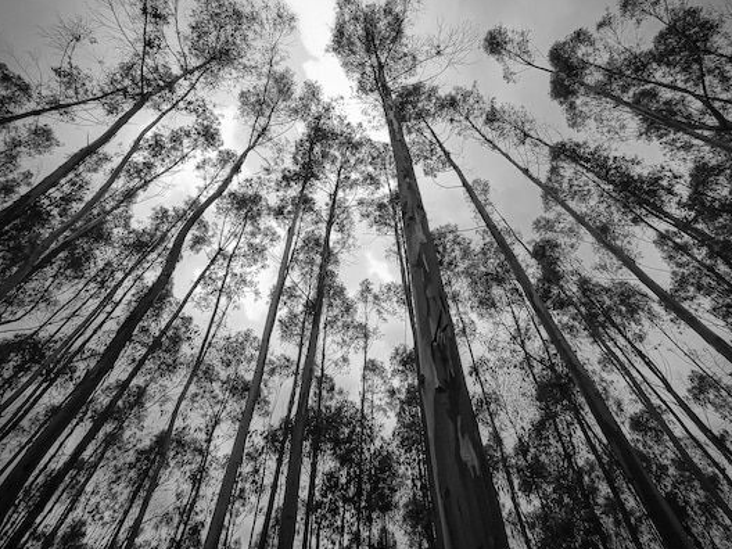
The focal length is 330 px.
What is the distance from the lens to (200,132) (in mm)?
9161

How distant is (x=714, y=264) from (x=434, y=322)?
13308 millimetres

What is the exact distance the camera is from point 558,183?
10813 millimetres

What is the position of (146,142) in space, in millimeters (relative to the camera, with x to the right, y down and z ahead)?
(-6669, -4057, 9847)

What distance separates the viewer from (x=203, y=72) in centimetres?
848

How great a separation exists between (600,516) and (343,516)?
11415 mm

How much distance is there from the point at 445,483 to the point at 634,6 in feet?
42.2

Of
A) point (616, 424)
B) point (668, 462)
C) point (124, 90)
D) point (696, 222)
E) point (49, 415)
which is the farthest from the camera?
point (668, 462)

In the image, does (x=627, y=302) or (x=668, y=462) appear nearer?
(x=627, y=302)

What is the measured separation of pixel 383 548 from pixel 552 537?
6641 mm

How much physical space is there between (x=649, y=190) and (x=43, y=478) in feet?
66.7

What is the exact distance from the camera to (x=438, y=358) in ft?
5.50

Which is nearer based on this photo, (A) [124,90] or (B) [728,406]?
(A) [124,90]

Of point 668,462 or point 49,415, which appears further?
point 668,462

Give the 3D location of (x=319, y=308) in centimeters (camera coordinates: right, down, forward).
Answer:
(-116, 83, 828)

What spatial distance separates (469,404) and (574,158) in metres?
10.9

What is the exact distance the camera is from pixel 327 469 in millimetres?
12818

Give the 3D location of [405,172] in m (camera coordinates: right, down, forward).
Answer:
(0.40, -1.02, 3.19)

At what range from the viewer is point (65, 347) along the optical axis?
28.5 feet

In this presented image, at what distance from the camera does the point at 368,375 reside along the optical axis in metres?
14.3

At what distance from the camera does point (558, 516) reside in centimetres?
1188

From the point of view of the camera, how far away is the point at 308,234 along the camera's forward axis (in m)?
11.4

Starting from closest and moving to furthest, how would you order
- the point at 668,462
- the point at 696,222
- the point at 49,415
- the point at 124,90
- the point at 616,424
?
the point at 616,424 → the point at 124,90 → the point at 696,222 → the point at 49,415 → the point at 668,462
